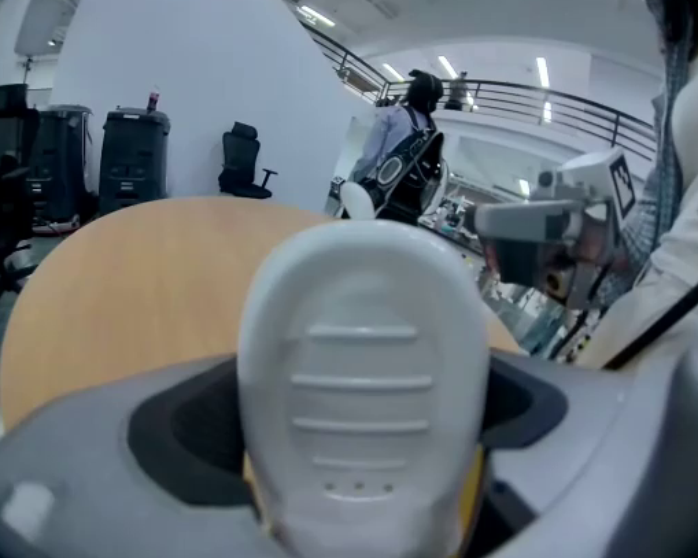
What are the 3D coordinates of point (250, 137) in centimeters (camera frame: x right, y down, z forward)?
(-105.3, -145.9, 173.4)

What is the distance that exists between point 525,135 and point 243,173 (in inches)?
143.37

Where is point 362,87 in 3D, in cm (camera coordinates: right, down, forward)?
(27.0, -364.3, 293.5)

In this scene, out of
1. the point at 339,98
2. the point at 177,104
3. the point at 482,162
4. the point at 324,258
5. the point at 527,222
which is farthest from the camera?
the point at 482,162

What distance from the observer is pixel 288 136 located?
2.04m

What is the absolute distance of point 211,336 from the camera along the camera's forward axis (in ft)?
0.65

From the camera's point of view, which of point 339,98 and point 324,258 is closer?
point 324,258

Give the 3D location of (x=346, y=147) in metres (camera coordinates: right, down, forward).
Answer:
(-0.045, -2.189, 3.009)

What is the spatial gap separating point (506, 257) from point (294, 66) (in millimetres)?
2843

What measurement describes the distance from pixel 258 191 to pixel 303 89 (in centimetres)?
138.3

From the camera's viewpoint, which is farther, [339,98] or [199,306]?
[339,98]

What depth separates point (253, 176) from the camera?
1942 mm

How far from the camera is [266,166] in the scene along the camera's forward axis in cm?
209.8

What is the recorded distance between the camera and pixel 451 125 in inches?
98.38

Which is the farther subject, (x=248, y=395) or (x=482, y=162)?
(x=482, y=162)

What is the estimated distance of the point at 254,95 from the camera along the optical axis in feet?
5.08

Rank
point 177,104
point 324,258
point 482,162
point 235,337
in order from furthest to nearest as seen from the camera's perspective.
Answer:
point 482,162 → point 177,104 → point 235,337 → point 324,258

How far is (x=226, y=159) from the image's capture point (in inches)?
66.21

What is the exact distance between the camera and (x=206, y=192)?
184.0 cm

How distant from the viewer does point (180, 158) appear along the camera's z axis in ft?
4.87

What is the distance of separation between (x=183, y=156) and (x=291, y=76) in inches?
58.86

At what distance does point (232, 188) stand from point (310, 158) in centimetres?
112.0

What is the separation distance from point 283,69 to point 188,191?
1707 mm
